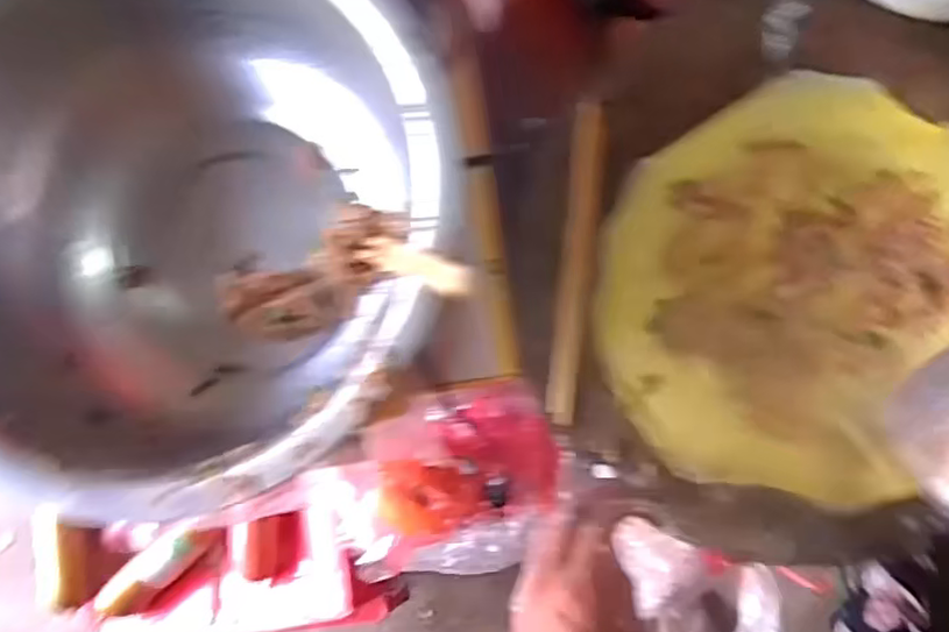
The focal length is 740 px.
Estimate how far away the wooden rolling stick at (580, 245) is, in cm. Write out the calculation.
Edge pixels: (594, 99), (561, 430)
True size ≈ 22.9 cm
Size in the image = √((594 - 561)² + (430 - 99)²) = 333 px
Depth = focal length × true size / size in the image = 740 × 22.9 / 333 = 50.9 cm
